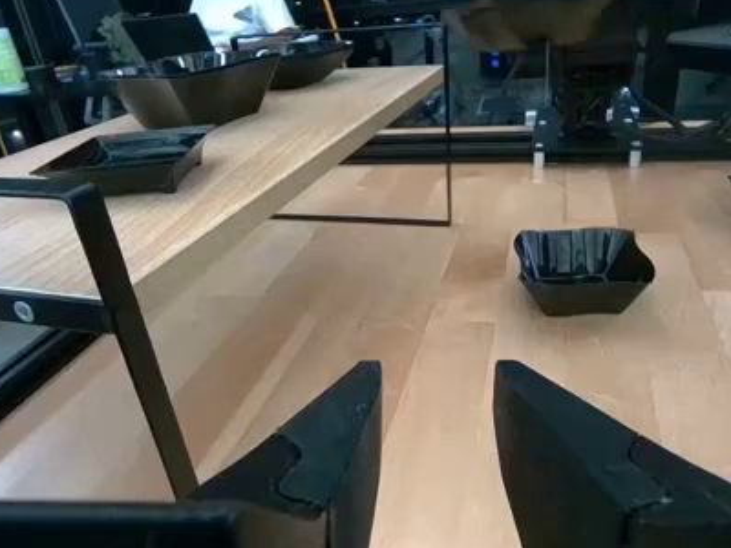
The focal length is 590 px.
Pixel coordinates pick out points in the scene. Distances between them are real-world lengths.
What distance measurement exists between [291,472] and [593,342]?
0.34m

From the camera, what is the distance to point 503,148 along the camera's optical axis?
744 mm

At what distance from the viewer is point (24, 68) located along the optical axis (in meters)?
2.50

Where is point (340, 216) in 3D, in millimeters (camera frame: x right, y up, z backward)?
(-25, 60, -626)

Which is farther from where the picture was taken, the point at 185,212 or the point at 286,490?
the point at 185,212

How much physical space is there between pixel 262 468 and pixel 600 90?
2.273 feet

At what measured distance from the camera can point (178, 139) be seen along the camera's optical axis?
27.8 cm

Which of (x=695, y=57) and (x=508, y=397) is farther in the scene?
(x=695, y=57)

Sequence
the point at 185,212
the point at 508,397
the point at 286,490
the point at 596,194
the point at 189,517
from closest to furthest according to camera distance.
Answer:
1. the point at 189,517
2. the point at 286,490
3. the point at 508,397
4. the point at 185,212
5. the point at 596,194

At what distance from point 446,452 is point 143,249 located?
0.18 meters

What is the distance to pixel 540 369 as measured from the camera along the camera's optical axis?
349mm

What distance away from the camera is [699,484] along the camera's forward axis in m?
0.06

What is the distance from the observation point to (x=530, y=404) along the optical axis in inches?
3.38

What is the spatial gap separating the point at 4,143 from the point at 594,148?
3.42 metres

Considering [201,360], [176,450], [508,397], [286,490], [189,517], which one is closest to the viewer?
[189,517]

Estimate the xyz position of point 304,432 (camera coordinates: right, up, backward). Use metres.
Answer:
(-0.008, -0.020, -0.075)

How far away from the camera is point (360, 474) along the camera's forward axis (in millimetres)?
74

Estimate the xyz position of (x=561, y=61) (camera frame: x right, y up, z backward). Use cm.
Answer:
(21.4, 23.2, -63.9)

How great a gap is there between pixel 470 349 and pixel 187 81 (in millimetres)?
233

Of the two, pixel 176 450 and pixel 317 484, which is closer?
pixel 317 484

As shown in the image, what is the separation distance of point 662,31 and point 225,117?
1.07 metres

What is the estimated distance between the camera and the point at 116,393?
382 millimetres

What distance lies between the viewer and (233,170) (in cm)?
27.7
